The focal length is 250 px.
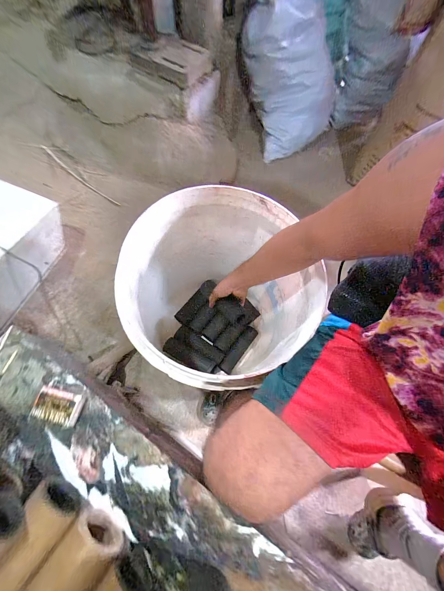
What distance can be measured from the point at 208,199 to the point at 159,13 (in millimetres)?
787

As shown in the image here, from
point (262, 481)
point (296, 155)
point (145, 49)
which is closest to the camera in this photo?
point (262, 481)

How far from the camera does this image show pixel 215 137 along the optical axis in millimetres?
1070

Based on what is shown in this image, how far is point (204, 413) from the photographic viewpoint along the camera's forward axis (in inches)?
30.88

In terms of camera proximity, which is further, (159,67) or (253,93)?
(253,93)

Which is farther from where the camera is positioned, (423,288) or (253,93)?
(253,93)

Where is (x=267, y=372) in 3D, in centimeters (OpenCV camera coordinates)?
(7.2, 12.2, 39.7)

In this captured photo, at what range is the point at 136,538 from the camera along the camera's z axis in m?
0.29

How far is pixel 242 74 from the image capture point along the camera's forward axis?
99.5 cm

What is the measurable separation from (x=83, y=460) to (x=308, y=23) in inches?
54.72

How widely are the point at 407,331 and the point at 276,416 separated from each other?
0.17 metres

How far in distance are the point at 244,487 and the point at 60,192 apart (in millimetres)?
1021

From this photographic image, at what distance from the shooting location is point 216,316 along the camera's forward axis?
86.1 centimetres

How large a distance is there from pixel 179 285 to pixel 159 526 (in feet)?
2.02

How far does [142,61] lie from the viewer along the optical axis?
82.1 cm

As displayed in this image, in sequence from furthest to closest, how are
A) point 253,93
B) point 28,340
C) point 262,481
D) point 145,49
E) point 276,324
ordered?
point 253,93 → point 145,49 → point 276,324 → point 28,340 → point 262,481

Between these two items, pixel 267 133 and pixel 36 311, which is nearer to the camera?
pixel 36 311

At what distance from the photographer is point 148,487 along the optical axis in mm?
307

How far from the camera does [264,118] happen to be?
1.17 m

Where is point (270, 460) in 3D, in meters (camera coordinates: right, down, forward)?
(0.054, 0.187, 0.282)

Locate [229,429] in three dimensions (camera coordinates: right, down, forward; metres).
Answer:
(0.009, 0.176, 0.325)

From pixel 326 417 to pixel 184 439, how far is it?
61.2cm

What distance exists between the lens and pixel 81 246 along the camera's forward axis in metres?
0.84
